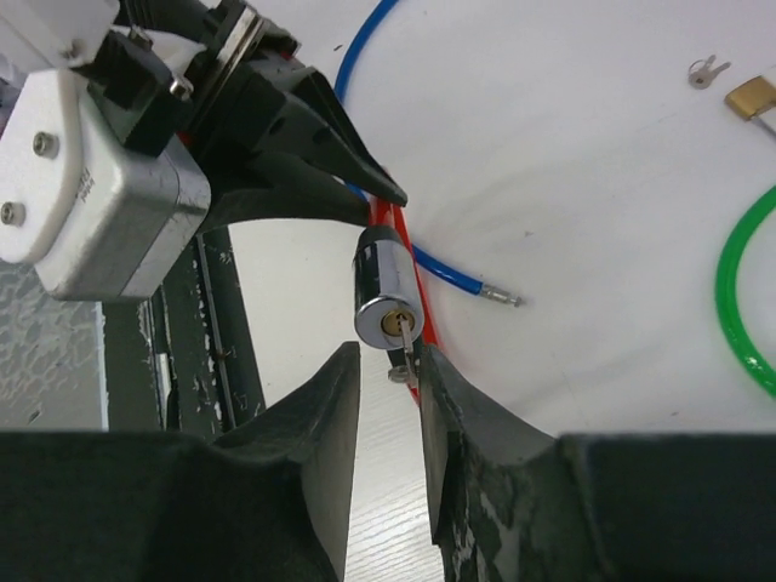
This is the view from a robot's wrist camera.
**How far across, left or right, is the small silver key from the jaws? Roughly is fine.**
right by 26 centimetres

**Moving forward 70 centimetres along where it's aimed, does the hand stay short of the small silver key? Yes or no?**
no

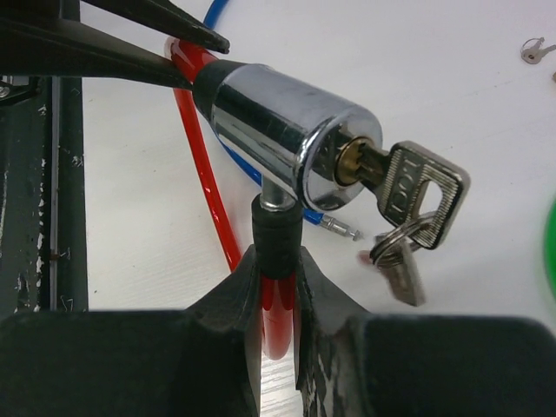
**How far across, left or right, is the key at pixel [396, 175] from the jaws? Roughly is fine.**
right by 3 centimetres

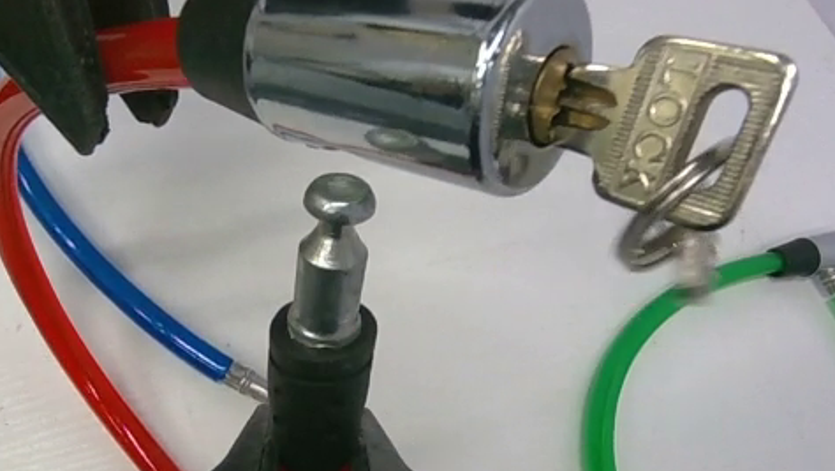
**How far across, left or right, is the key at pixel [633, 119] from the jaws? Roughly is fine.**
right by 4 centimetres

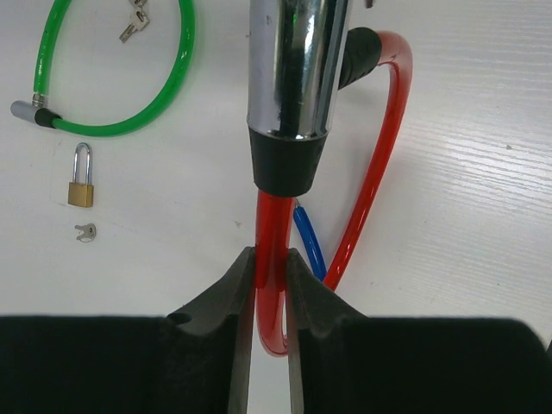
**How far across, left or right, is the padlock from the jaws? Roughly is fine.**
left by 22 centimetres

